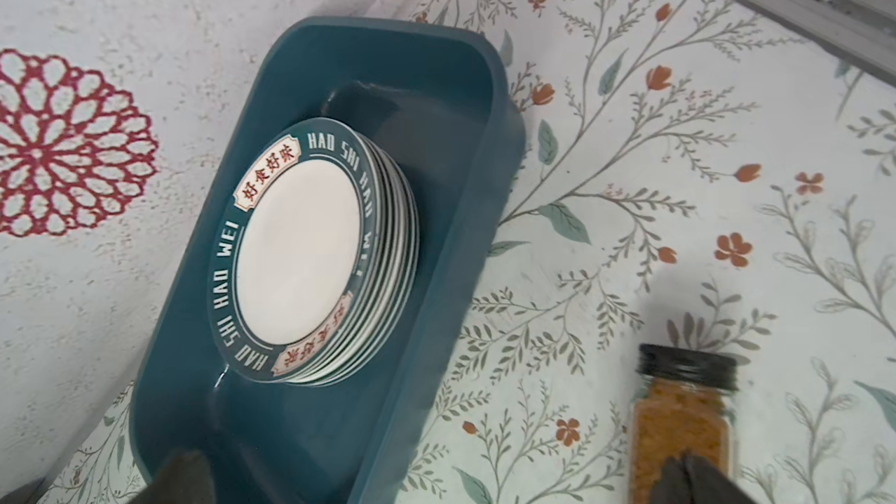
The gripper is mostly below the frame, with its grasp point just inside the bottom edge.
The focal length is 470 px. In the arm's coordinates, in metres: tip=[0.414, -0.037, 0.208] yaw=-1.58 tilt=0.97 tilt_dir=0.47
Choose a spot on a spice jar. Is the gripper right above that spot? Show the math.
Spice jar: pixel (681, 417)
Going straight down, the gripper lands at: (628, 436)
Error right in the image ~ 0.024 m
Error up in the image ~ 0.008 m
Image right, in the arm's axes = (cos(yaw), sin(yaw)) = (cos(-1.58), sin(-1.58)) = (-0.009, -1.000)
Image up, in the arm's axes = (-sin(yaw), cos(yaw)) = (1.000, -0.009)
Move = error right * image right + error up * image up = 0.024 * (-0.009, -1.000) + 0.008 * (1.000, -0.009) = (0.008, -0.024) m
New position = tip + move = (0.414, -0.037) + (0.008, -0.024) = (0.422, -0.061) m
Length of the move = sqrt(0.008**2 + (-0.024)**2) = 0.025 m
Lined up (within 0.02 m)? 0.025 >= 0.02, so no
